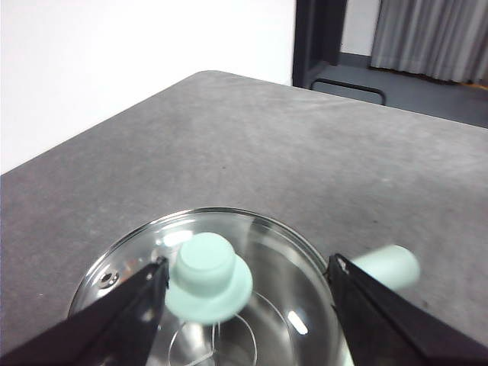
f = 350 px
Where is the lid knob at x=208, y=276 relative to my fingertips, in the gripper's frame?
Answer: 2.1 centimeters left, 3.3 centimeters down and 4.1 centimeters forward
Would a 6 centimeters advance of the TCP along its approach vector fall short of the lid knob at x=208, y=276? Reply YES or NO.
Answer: NO
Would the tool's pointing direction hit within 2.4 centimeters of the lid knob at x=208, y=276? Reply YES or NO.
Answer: NO
